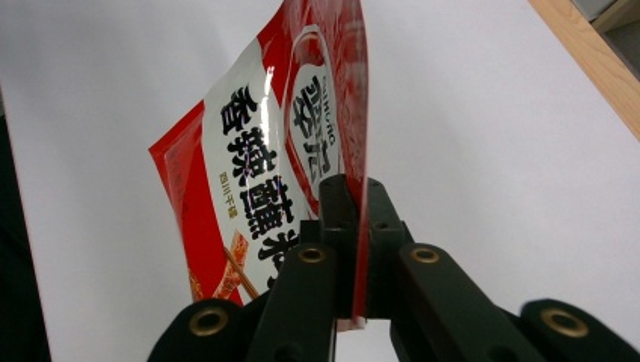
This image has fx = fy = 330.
- what depth is the packet seen at <257, 151> at
a: 57 mm
b: 117 mm
c: 168 mm
d: 81 mm
- c
- Checking: how far is the point at <245, 110> from my camera right now?
a: 37 mm
b: 80 mm
c: 17 mm
d: 172 mm
- d
- Estimate the real-world distance between the packet seen at <257, 151> and the point at <625, 234>.
a: 141 mm
b: 310 mm
- b
- The point at <539, 21> and the point at <245, 110>: distance?
a: 183 mm
b: 95 mm
c: 353 mm
- c
- How far is the point at <70, 332> from me, looking through this camera?
a: 118 mm
b: 199 mm
- b
- Find the depth of the point at <113, 219>.
a: 224 mm
b: 157 mm
c: 321 mm
d: 109 mm
- a
- Is the gap between the camera and the point at <455, 288> smaller than 100 mm?
a: Yes
b: No
- a
